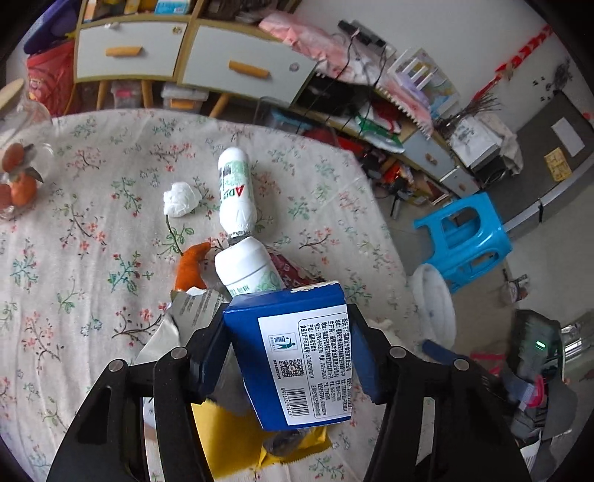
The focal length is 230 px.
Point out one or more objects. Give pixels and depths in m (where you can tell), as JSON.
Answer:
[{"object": "blue carton", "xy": [297, 356], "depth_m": 0.090}, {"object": "orange scrap", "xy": [191, 265], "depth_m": 0.167}, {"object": "small white wad", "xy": [180, 198], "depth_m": 0.196}, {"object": "blue stool", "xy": [464, 237]}, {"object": "drawer cabinet", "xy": [186, 63]}]

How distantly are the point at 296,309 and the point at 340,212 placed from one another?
254 millimetres

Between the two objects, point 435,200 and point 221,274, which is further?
point 435,200

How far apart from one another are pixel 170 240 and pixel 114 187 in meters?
0.092

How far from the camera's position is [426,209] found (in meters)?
1.268

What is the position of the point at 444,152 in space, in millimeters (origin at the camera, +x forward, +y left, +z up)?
(890, -791, 501)

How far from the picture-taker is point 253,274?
142mm

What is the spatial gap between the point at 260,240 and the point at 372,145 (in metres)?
0.859

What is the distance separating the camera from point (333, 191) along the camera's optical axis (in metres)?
0.333

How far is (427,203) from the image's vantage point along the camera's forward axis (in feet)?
4.232

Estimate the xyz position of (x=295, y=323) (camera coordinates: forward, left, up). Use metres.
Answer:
(0.088, -0.002, -0.030)

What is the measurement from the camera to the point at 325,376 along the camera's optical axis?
0.298 ft

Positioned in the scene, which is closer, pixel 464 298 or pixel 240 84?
pixel 240 84

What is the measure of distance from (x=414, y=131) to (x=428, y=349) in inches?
36.37

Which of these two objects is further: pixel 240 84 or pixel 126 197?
pixel 240 84

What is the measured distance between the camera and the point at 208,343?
75 millimetres

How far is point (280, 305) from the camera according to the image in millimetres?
88

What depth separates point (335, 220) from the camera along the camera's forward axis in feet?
1.009
